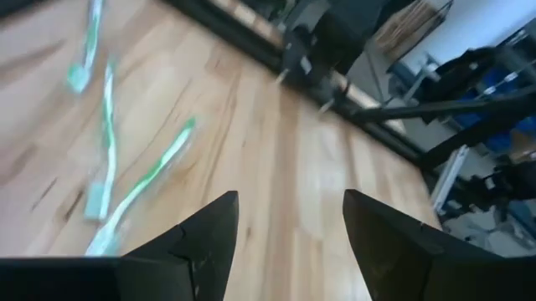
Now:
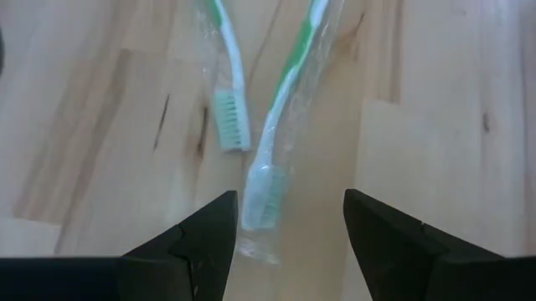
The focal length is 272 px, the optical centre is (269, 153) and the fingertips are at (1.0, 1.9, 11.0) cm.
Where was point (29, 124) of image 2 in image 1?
out of view
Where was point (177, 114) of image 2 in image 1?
[58, 191]
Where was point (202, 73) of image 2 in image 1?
[87, 170]
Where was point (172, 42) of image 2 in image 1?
[73, 149]
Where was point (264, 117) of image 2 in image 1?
[118, 204]
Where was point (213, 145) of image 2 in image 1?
[78, 216]
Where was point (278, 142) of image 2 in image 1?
[122, 220]
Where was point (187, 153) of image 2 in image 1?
[56, 217]
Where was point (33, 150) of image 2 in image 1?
out of view
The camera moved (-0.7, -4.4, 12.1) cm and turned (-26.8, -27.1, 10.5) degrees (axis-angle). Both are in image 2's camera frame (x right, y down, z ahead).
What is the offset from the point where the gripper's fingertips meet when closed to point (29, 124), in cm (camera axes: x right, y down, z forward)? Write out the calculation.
Match in image 1: out of view, so can't triangulate
Depth by eye ≈ 13.0 cm
Right of the camera = (x - centre x) * depth / focal length = (29 - 269) * 13.0 / 272 = -11.5 cm
Down from the camera = (y - centre y) * depth / focal length = (124 - 153) * 13.0 / 272 = -1.4 cm
Offset = (right, down, depth) - fingertips = (-11.5, -1.4, 13.0) - (1.0, 1.9, 11.0) = (-12.5, -3.3, 2.0) cm
Is that point where the fingertips would close? no
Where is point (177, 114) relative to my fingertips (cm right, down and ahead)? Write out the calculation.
Match in image 1: (58, 191)
Lens distortion: small
Without the rotation = (58, 191) rotated by (26.8, 27.1, -10.5) degrees = (214, 85)
Disparity in x = 214 - 177 = 37 px
Pixels from centre = 214 - 269 = -55 px
Depth = (focal length * move right - pixels from centre * move ahead) / disparity = (272 * (-0.7) - (-55) * 12.1) / 37 = (-190.4 - (-665.5)) / 37 = 475.1 / 37 = 12.8 cm
Right of the camera = (x - centre x) * depth / focal length = (177 - 269) * 12.8 / 272 = -4.3 cm
Down from the camera = (y - centre y) * depth / focal length = (114 - 153) * 12.8 / 272 = -1.8 cm
Offset = (right, down, depth) - fingertips = (-4.3, -1.8, 12.8) - (1.0, 1.9, 11.0) = (-5.3, -3.7, 1.8) cm
Is that point where the fingertips would close? no
